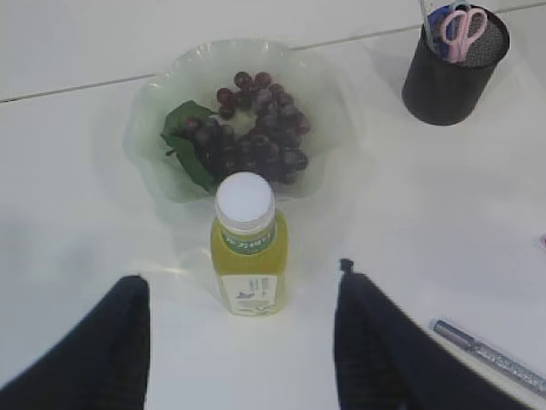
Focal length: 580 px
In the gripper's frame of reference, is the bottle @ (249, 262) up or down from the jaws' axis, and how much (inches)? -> Down: 6.0 inches
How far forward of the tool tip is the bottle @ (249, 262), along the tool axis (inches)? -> Roughly 10.9 inches
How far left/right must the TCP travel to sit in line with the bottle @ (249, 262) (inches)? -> Right: 0.4 inches
